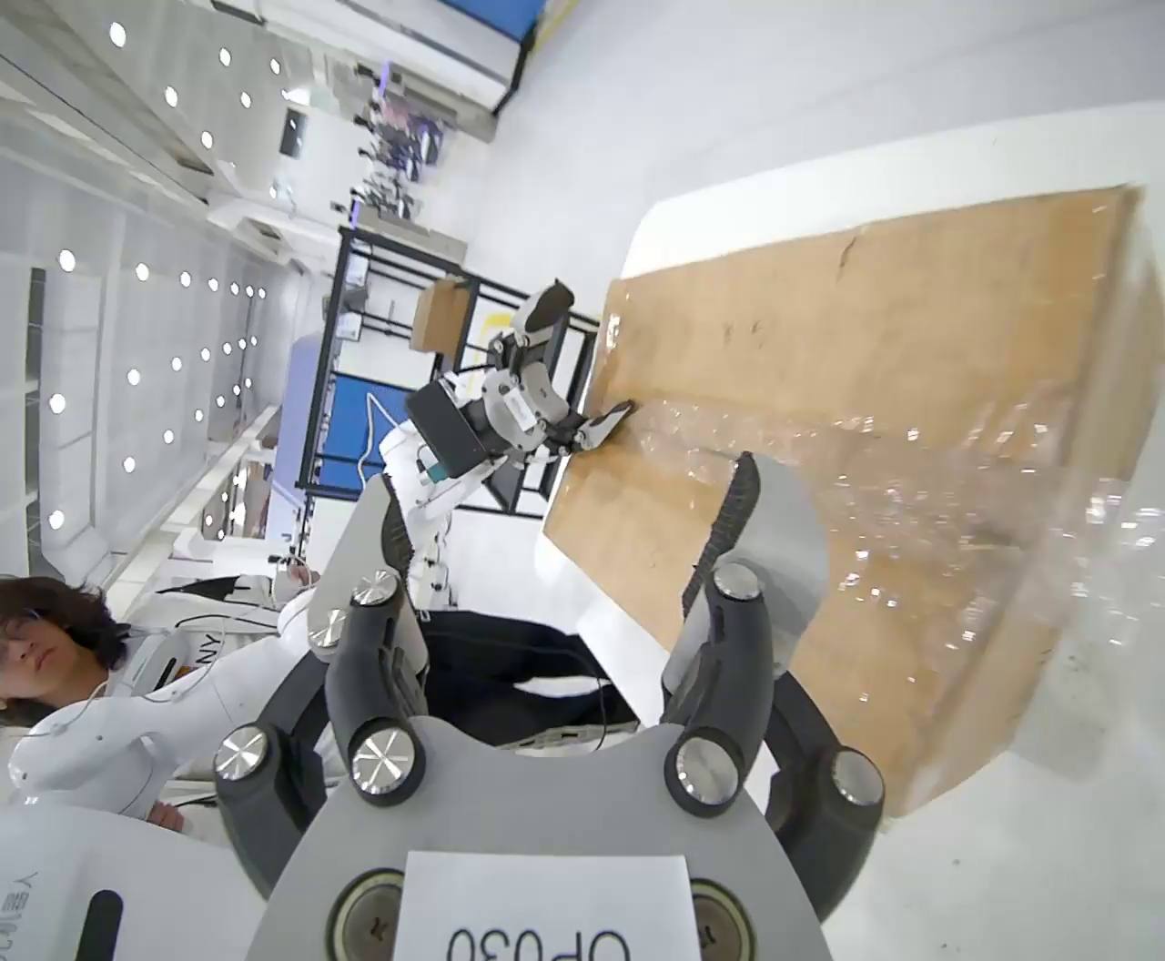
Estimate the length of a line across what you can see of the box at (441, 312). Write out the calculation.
Actual size ≈ 23.5 cm
Endpoints: (435, 351), (448, 277)
Size in pixels = √((448 - 435)² + (351 - 277)²) = 75 px
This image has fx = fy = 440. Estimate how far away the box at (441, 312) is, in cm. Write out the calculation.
Depth = focal length · actual size / size in pixels = 440 · 23.5 / 75 = 137.9 cm
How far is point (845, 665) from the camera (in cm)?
17.5
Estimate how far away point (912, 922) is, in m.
0.243
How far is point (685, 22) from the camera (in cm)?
162.7
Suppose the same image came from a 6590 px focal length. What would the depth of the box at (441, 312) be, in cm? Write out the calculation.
Depth = focal length · actual size / size in pixels = 6590 · 23.5 / 75 = 2064.9 cm
